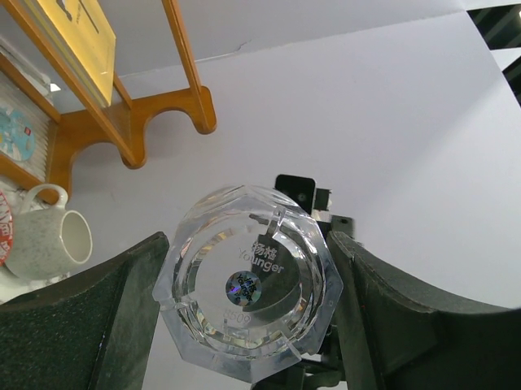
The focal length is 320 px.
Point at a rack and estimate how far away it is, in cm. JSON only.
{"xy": [127, 118], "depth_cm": 58.1}
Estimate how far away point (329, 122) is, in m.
0.668
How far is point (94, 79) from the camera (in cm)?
42.0
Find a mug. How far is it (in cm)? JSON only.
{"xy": [51, 237], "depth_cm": 40.5}
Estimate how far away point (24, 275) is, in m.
0.419
